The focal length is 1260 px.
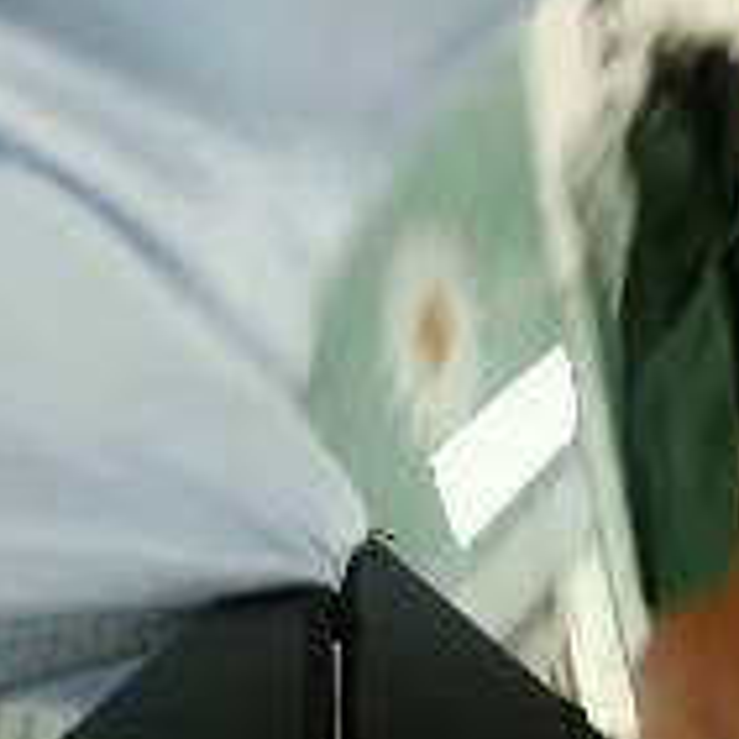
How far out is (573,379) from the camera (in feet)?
2.809

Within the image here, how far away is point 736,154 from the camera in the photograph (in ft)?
3.329

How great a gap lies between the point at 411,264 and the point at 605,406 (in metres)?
0.301

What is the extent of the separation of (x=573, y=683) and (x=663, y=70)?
496mm

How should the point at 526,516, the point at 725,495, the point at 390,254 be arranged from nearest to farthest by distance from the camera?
the point at 390,254 → the point at 526,516 → the point at 725,495

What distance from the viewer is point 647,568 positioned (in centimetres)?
96.4

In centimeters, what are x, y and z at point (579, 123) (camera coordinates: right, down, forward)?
(14.3, -16.8, 86.2)

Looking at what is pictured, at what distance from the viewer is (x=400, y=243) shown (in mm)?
649

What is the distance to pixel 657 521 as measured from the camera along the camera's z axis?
0.969 metres

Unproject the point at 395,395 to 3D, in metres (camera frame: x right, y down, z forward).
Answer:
(0.013, 0.014, 0.649)

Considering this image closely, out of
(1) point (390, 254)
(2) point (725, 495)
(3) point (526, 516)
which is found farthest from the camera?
(2) point (725, 495)

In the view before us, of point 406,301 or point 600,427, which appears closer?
point 406,301

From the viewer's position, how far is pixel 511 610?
757 millimetres

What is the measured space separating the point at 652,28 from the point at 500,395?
40.6 centimetres

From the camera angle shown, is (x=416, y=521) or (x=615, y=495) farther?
(x=615, y=495)

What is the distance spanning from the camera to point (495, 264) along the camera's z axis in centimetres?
74.8

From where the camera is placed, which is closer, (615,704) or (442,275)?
(442,275)

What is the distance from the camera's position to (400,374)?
2.142ft

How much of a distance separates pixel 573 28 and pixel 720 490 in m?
0.401

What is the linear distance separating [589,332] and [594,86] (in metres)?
0.175

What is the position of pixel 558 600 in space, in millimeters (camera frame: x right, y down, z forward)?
(123, 150, 818)

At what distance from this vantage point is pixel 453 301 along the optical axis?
0.702 metres

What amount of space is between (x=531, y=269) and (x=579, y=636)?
0.249 metres
